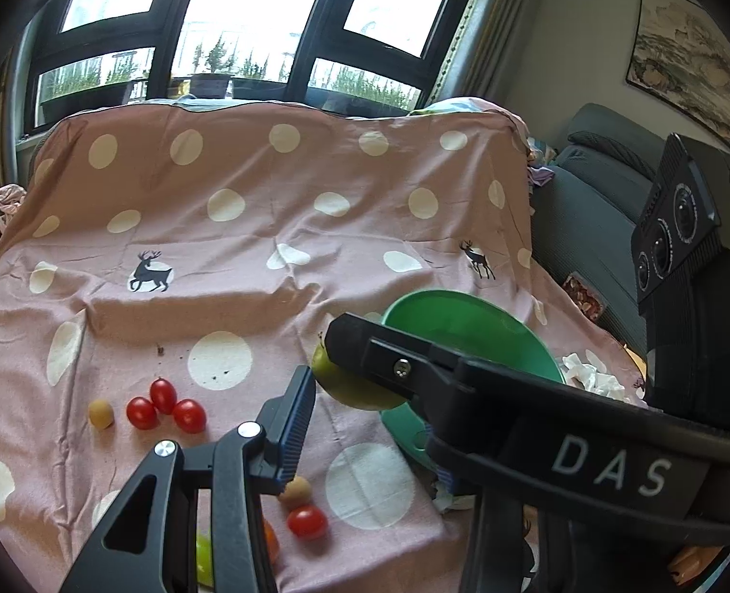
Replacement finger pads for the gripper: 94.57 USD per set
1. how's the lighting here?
Daylight, with bright, washed-out windows
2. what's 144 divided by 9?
144 divided by 9 is 16.
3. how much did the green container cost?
Can't tell its cost from a photo.
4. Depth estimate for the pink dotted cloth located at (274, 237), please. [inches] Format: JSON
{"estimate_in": 17.4}
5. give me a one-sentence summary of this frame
Black gripper jaws hold a yellow-green fruit by a green container, with small red fruits and other items lying on a pink cloth with pale dots and deer prints, in a room with windows behind.
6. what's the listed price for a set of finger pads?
It's 94.57 USD per set.
